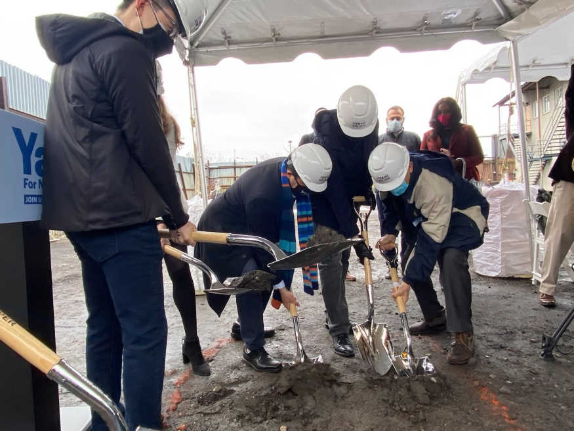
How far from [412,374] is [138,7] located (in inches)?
88.8

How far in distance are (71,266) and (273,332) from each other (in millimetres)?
5022

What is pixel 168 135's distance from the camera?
2.33m

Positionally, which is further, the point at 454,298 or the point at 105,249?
the point at 454,298

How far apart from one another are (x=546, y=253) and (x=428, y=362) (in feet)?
6.51

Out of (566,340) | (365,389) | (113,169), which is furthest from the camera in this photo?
(566,340)

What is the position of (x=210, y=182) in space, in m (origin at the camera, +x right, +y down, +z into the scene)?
(-3.08, -1.31, 15.31)

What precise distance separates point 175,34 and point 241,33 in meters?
2.78

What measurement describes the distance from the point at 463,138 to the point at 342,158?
69.9 inches

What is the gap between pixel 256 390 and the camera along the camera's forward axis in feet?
7.25

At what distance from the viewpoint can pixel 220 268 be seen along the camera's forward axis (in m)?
2.54

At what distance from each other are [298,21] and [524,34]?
223 cm

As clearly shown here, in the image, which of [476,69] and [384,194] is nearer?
[384,194]

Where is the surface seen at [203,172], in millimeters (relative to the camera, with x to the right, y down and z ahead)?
(-940, -481, 4238)

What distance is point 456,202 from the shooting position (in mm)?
2543

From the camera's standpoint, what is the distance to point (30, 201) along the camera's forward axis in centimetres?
133

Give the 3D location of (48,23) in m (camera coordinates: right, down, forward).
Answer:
(-0.84, -0.67, 1.33)

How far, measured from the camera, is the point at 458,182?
8.31 ft

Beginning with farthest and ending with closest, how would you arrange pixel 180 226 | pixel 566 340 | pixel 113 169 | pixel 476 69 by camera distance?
pixel 476 69
pixel 566 340
pixel 180 226
pixel 113 169

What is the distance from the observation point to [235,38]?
4.13m

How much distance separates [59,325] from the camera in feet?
11.2

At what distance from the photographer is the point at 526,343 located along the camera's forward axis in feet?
8.82

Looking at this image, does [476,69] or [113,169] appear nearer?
[113,169]
